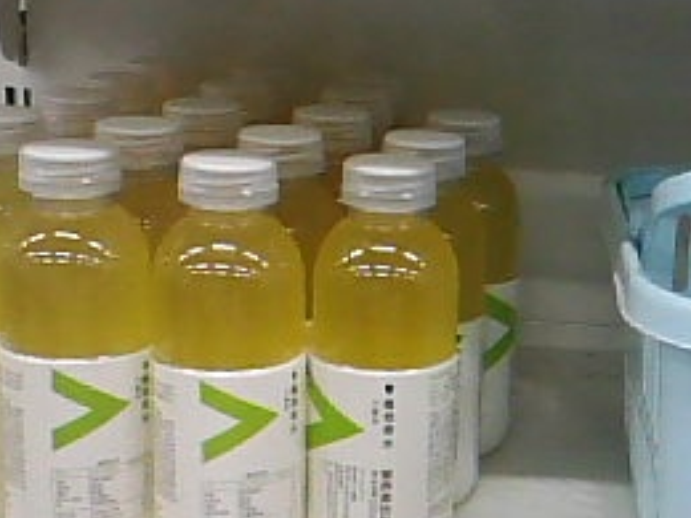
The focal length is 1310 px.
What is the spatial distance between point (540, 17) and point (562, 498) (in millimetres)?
322

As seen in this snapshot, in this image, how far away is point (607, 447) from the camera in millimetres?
718

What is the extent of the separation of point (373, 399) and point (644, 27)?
38.3cm

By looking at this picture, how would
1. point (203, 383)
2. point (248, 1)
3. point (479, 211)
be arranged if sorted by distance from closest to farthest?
1. point (203, 383)
2. point (479, 211)
3. point (248, 1)

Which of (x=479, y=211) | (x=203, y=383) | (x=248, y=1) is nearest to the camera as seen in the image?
(x=203, y=383)

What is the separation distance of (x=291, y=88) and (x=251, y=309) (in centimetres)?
33.9

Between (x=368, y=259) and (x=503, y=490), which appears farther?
(x=503, y=490)

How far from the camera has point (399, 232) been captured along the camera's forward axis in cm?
54.8

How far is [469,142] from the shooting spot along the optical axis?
2.124 ft

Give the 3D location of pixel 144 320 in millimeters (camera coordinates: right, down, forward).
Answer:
(-84, 26, 562)

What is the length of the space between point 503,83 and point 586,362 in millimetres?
189

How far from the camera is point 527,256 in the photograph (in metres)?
0.863

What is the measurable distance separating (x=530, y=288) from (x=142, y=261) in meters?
0.367

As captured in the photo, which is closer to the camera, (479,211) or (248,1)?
(479,211)

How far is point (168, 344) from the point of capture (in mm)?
551

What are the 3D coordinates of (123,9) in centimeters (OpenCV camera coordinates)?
(-14.0, -15.8, 86.4)

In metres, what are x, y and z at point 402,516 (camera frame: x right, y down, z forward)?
(0.024, 0.112, 0.565)

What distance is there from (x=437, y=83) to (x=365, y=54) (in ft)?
0.162

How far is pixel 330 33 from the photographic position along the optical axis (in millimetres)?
851

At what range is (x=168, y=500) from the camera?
0.565 meters

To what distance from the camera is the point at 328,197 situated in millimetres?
601

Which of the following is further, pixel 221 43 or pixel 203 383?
pixel 221 43

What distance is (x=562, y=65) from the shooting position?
0.834 meters
